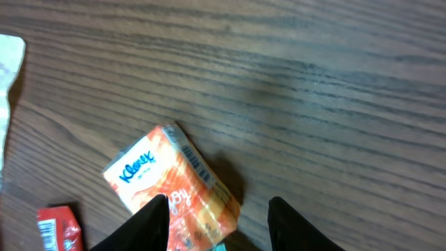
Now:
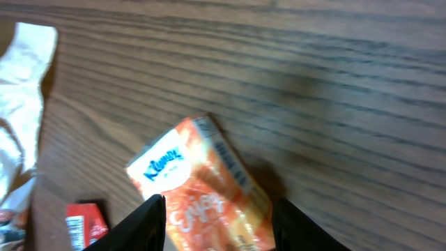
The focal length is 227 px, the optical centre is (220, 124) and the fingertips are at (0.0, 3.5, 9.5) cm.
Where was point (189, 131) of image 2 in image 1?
[160, 137]
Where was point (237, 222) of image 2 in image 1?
[202, 212]
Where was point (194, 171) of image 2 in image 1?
[164, 172]
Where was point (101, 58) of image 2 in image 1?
[72, 69]
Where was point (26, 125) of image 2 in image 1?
out of view
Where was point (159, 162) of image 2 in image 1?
[133, 165]
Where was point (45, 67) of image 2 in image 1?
[13, 76]
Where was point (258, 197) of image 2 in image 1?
[220, 190]
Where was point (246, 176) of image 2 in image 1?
[209, 173]
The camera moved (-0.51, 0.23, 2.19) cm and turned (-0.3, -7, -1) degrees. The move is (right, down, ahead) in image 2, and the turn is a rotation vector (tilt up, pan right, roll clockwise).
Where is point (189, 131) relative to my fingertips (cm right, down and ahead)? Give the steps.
Match in image 1: (160, 137)
Lens distortion: small
Corrected for the turn = (160, 137) rotated by (0.3, 7, 1) degrees = (189, 135)
Parallax in y = 135 - 131 = 4 px, too small to triangulate
Depth ~ 11.5 cm
Right of the camera = (x - centre x) * depth / focal length = (189 - 220) * 11.5 / 227 = -1.6 cm
Down from the camera = (y - centre y) * depth / focal length = (131 - 124) * 11.5 / 227 = 0.4 cm
From the fingertips = (right, down, depth) - fingertips = (-1.6, 0.4, 11.5) - (0.0, 3.5, 9.5) = (-1.6, -3.1, 2.0) cm
Between the fingers? no
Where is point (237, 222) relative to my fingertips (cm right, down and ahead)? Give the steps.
Match in image 1: (202, 212)
Lens distortion: small
Corrected for the turn = (202, 212) rotated by (0.3, 7, 1) degrees = (228, 210)
Parallax in y = 210 - 222 = -12 px
Pixels from centre = 210 - 124 = 86 px
Depth = (focal length * move down - pixels from centre * move ahead) / parallax = (227 * 0.23 - 86 * 2.19) / (-12) = (52.21 - 188.34) / (-12) = -136.13 / (-12) = 11.3 cm
Right of the camera = (x - centre x) * depth / focal length = (237 - 220) * 11.3 / 227 = 0.8 cm
Down from the camera = (y - centre y) * depth / focal length = (222 - 124) * 11.3 / 227 = 4.9 cm
From the fingertips = (right, down, depth) - fingertips = (0.8, 4.9, 11.3) - (0.0, 3.5, 9.5) = (0.8, 1.4, 1.8) cm
Between the fingers? no
